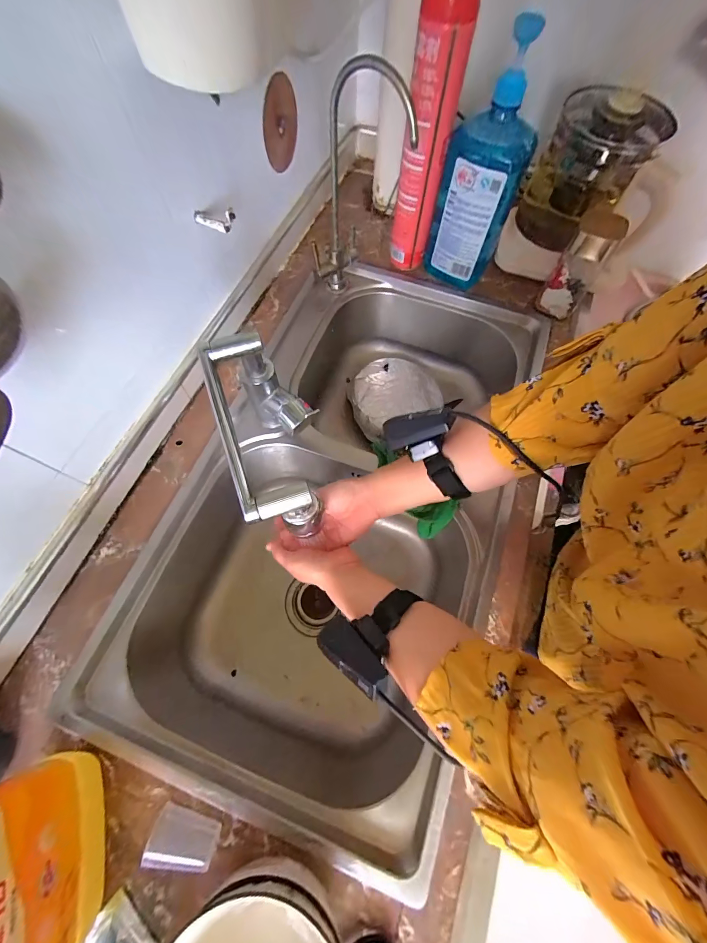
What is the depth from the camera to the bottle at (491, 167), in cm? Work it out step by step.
Edges: (544, 19), (437, 279)
Physical span across the line of sight: about 40.7 cm
Span in pixels = sqrt((544 - 437)^2 + (279 - 19)^2) = 281 px
Focal length: about 340 px
Distance from the camera = focal length * physical span / span in pixels = 340 * 40.7 / 281 = 49.2 cm
